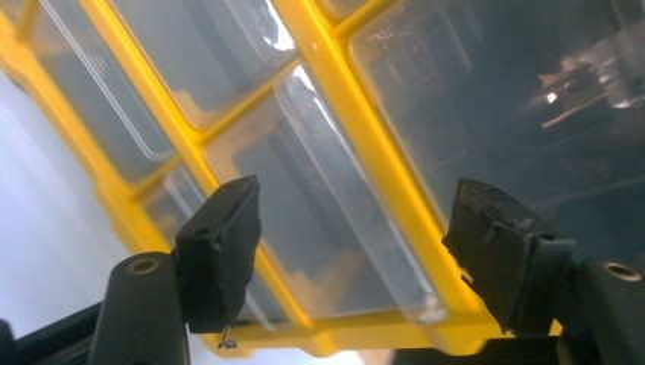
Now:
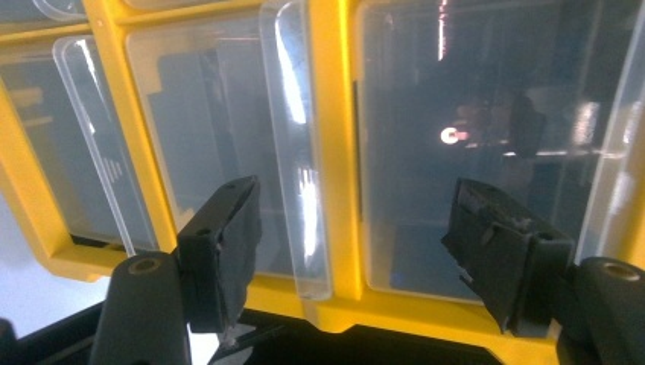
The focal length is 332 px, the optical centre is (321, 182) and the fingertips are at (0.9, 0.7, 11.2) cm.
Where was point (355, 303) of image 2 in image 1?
[474, 316]
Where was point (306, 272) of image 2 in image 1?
[409, 297]
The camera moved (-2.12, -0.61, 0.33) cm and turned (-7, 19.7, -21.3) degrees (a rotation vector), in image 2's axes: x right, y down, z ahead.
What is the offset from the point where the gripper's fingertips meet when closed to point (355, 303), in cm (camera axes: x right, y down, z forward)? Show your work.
Match in image 1: (474, 316)
Lens distortion: small
Without the rotation = (474, 316) rotated by (7, -19.7, 21.3) degrees = (305, 285)
Parallax in x = 305 − 355 = -50 px
Pixels from centre = 305 − 321 = -16 px
Depth = (focal length × move right − pixels from centre × move ahead) / parallax = (332 × (-2.12) − (-16) × 0.33) / (-50) = (-703.84 − (-5.28)) / (-50) = -698.56 / (-50) = 14.0 cm
Right of the camera = (x − centre x) × depth / focal length = (355 − 321) × 14.0 / 332 = 1.4 cm
Down from the camera = (y − centre y) × depth / focal length = (303 − 182) × 14.0 / 332 = 5.1 cm
Offset = (right, down, depth) − fingertips = (1.4, 5.1, 14.0) − (0.9, 0.7, 11.2) = (0.5, 4.4, 2.8) cm
Would closing now pinch that exact spot? no
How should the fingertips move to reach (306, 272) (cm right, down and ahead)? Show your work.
Match in image 1: (409, 297)
Lens distortion: small
Without the rotation = (409, 297) rotated by (7, -19.7, 21.3) degrees = (256, 255)
Parallax in x = 256 − 306 = -50 px
Pixels from centre = 256 − 321 = -65 px
Depth = (focal length × move right − pixels from centre × move ahead) / parallax = (332 × (-2.12) − (-65) × 0.33) / (-50) = (-703.84 − (-21.45)) / (-50) = -682.39 / (-50) = 13.6 cm
Right of the camera = (x − centre x) × depth / focal length = (306 − 321) × 13.6 / 332 = -0.6 cm
Down from the camera = (y − centre y) × depth / focal length = (272 − 182) × 13.6 / 332 = 3.7 cm
Offset = (right, down, depth) − fingertips = (-0.6, 3.7, 13.6) − (0.9, 0.7, 11.2) = (-1.5, 3.0, 2.4) cm
Would closing now pinch that exact spot? no
